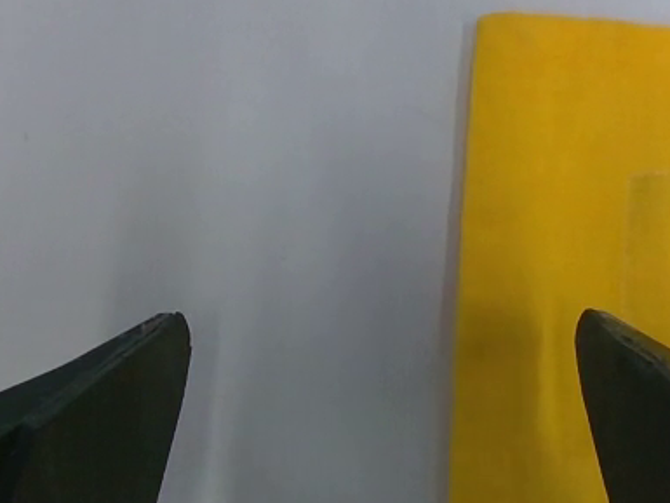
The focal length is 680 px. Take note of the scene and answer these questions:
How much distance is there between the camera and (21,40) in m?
0.210

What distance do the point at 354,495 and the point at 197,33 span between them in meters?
0.138

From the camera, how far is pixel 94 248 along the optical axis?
0.191m

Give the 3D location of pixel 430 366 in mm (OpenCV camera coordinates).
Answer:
(24, 29, 172)

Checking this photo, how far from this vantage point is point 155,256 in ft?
0.617

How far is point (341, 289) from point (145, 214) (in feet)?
0.194

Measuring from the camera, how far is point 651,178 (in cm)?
17.6

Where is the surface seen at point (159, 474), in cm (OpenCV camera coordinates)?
(-3.4, 4.4, 13.6)

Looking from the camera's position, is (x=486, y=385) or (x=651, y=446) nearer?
(x=651, y=446)

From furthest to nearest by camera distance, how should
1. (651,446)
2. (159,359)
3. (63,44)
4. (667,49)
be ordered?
1. (63,44)
2. (667,49)
3. (159,359)
4. (651,446)

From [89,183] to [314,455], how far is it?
0.098 m

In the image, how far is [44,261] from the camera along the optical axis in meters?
0.191

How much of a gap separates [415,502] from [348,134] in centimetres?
9.8

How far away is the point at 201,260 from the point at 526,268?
0.284ft

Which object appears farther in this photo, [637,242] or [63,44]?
[63,44]

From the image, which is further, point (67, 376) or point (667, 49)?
point (667, 49)

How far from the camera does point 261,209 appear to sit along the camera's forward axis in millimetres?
188

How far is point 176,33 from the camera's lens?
0.673ft

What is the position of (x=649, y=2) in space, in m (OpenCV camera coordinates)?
(0.092, -0.073, 0.192)

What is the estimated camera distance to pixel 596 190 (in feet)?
0.581

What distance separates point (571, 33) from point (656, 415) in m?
0.125

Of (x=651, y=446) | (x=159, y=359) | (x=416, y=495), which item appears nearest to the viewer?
(x=651, y=446)

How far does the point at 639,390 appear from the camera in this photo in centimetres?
11.1
